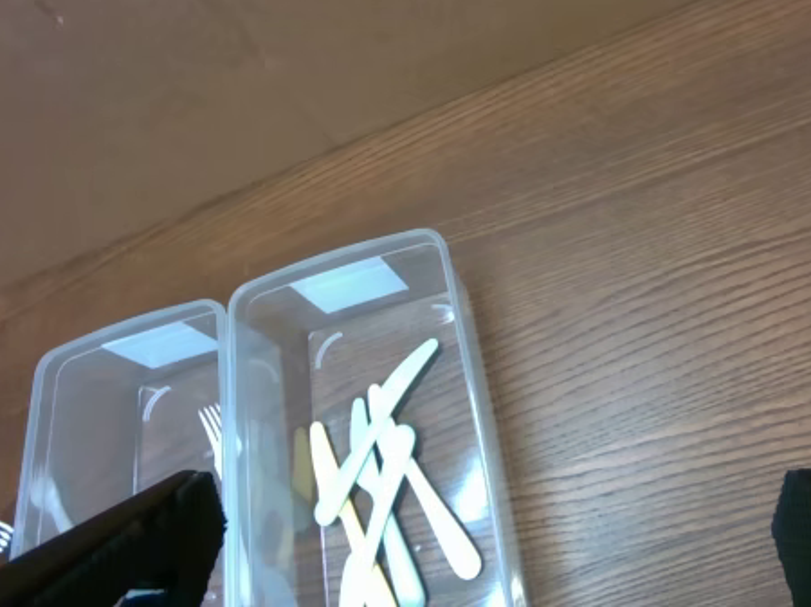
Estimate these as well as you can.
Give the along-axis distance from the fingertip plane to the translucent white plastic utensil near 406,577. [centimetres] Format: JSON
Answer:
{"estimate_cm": 23.4}
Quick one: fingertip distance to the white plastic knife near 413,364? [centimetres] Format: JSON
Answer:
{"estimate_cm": 41.0}
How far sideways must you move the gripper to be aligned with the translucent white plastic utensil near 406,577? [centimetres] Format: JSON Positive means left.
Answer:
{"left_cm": 6.5}
